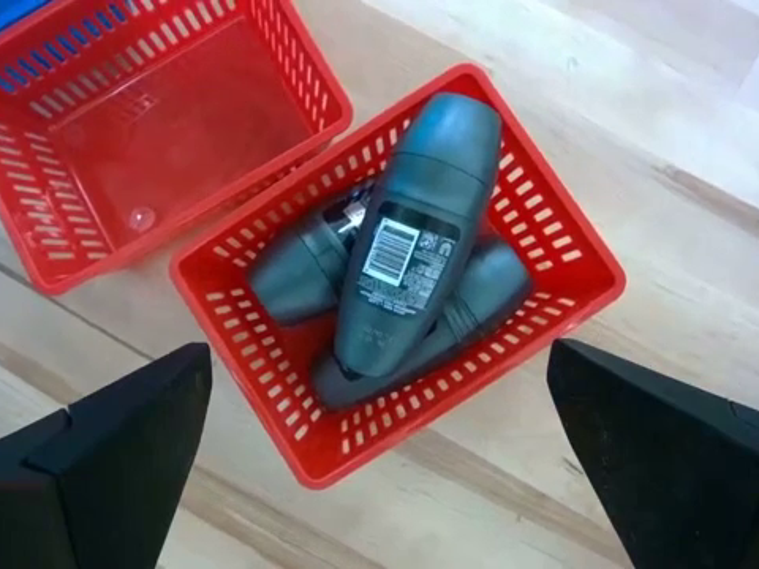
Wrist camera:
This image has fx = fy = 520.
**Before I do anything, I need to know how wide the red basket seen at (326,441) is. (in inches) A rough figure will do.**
6 inches.

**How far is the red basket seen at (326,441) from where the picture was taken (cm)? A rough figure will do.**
22 centimeters.

